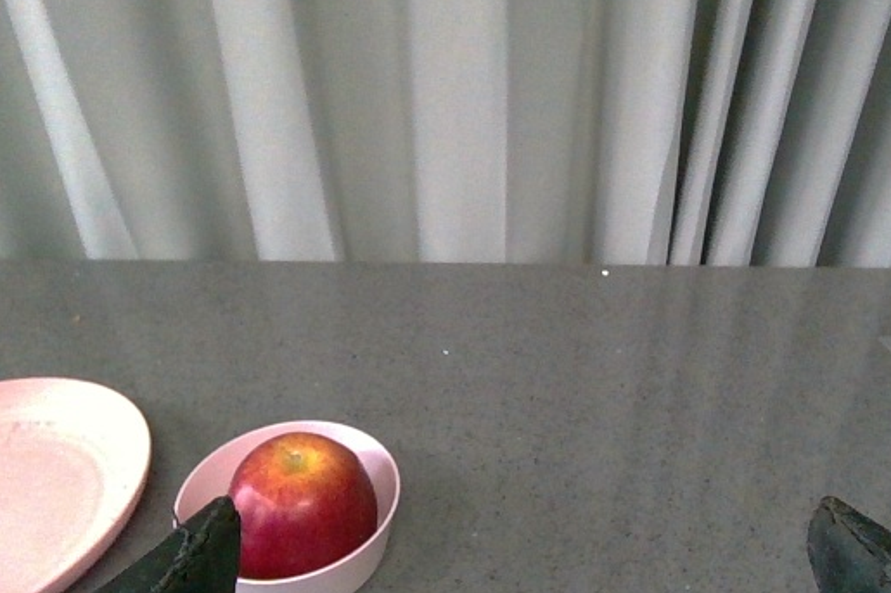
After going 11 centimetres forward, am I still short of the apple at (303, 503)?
yes
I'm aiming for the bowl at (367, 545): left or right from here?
The side of the gripper that the bowl at (367, 545) is on is the left.
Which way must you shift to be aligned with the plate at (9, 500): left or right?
To grasp the plate at (9, 500), the jaws have to slide left.
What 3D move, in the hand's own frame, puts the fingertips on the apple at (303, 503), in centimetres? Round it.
The TCP reaches the apple at (303, 503) after a tool-frame translation of 9 centimetres to the left, 16 centimetres down and 18 centimetres forward.
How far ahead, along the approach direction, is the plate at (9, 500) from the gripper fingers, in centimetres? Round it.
The plate at (9, 500) lies ahead of the gripper tips, along the gripper axis, by 25 centimetres.
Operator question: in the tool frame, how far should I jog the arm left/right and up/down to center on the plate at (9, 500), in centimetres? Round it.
The in-plane displacement from the gripper axis to the plate at (9, 500) amounts to 29 centimetres to the left and 22 centimetres down.
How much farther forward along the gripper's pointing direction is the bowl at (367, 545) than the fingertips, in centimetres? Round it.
Measured along the approach axis, the fingertips are short of the bowl at (367, 545) by 18 centimetres.
